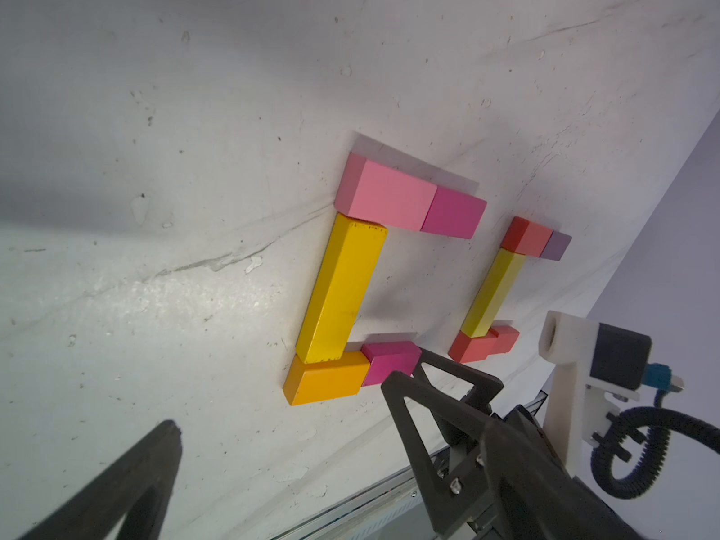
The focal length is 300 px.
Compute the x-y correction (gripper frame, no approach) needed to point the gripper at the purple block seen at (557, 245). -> Right 242 millimetres / down 42 millimetres
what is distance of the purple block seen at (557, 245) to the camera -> About 329 millimetres
